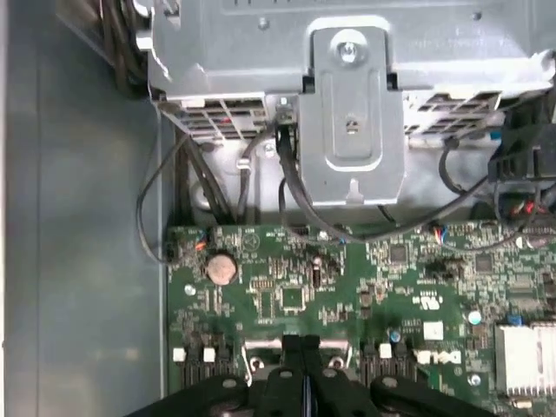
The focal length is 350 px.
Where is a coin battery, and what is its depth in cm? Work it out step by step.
Position in the image: (221, 268)
Edges: (205, 269), (237, 269)
Apparent size = 237 − 205 = 32 px
Real size ≈ 2.2 cm
Depth = focal length × real size ÷ apparent size = 350 × 2.2 ÷ 32 = 24.1 cm
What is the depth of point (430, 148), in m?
0.254
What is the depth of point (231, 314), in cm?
24.2
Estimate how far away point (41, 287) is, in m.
0.123
